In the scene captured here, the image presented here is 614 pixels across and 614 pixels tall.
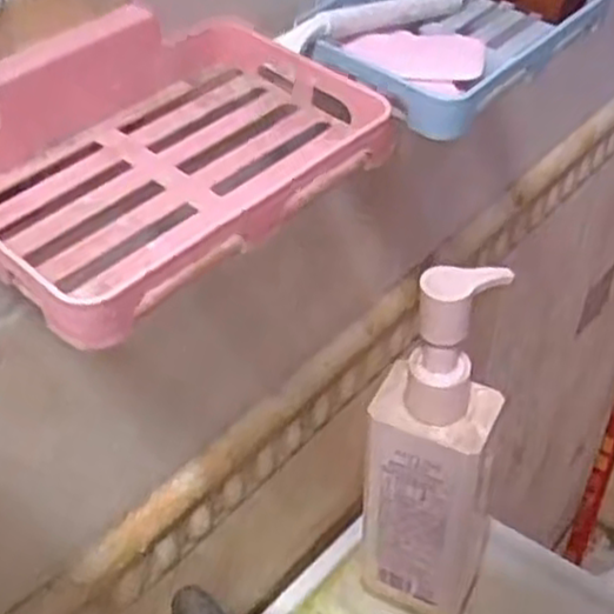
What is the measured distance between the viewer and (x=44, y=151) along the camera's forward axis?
26.2 centimetres

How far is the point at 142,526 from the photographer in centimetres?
41.7

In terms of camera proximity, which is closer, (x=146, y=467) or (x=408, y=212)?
(x=146, y=467)

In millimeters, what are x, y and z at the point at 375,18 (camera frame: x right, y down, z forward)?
(27, -112, 328)

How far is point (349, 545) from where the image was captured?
1.986ft

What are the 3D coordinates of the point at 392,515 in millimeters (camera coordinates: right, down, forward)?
(51, 124, 517)

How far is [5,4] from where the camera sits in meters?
0.239

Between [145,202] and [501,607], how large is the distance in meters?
0.440

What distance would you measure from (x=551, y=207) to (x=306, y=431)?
0.296 meters

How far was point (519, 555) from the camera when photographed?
601 millimetres

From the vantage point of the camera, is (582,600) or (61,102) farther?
(582,600)

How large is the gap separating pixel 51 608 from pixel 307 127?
25.3 centimetres

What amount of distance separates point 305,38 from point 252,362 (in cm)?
18.2

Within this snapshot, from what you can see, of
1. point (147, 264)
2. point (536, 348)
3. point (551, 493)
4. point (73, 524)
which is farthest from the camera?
point (551, 493)

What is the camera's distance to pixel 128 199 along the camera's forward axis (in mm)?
250

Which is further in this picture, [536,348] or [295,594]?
[536,348]

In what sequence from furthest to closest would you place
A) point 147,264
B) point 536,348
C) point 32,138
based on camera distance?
point 536,348 > point 32,138 > point 147,264

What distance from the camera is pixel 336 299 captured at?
18.90 inches

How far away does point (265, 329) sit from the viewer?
0.437 metres

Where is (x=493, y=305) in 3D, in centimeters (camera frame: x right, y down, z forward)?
(16.4, -0.2, 76.0)

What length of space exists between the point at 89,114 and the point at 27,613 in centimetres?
23.2

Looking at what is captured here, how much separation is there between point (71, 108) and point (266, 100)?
0.064 m

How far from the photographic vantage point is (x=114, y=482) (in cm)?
39.6
